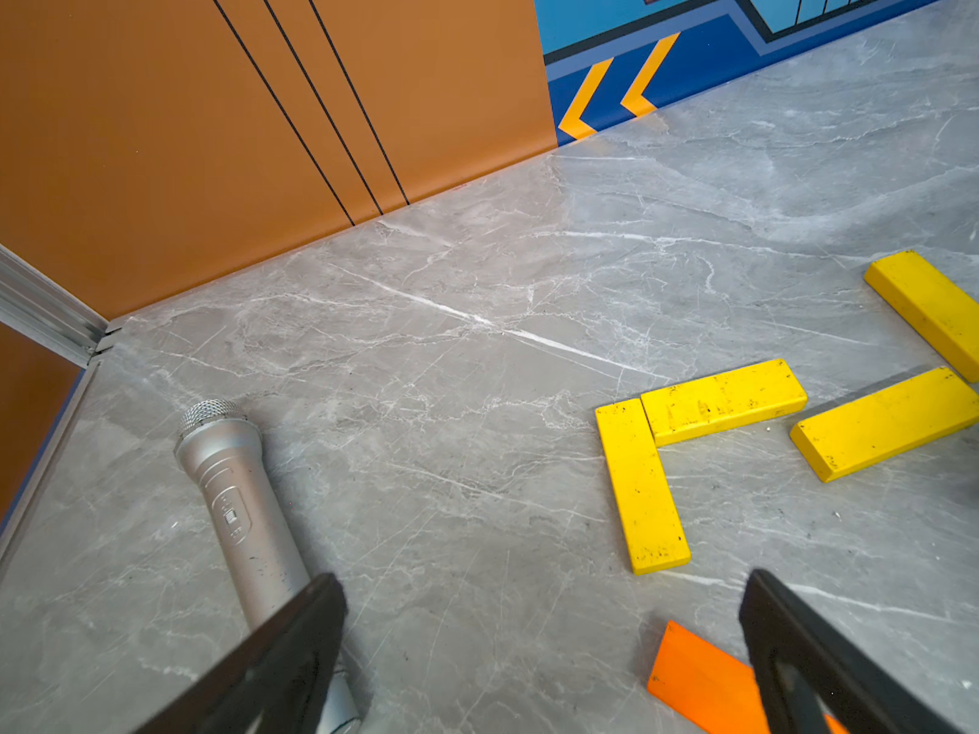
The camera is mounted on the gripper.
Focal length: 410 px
wrist cam up-down from the gripper axis to the orange block	109 mm down
the microphone L/R of the fingertips	left
gripper advance to level with the microphone	160 mm
lateral correction for the orange block	right
the orange block depth along approach from the gripper tips	37 mm
